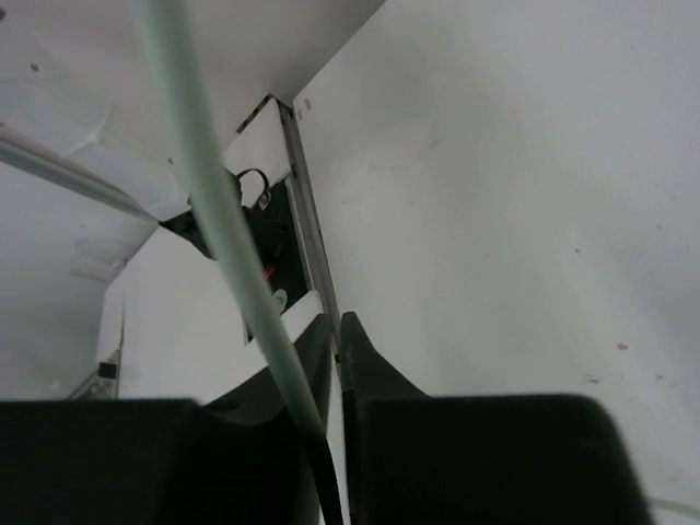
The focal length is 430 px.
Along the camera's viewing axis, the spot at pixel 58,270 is 91 cm out.
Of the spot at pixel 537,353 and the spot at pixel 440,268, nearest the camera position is the spot at pixel 537,353.
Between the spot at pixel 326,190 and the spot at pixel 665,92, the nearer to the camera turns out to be the spot at pixel 665,92.
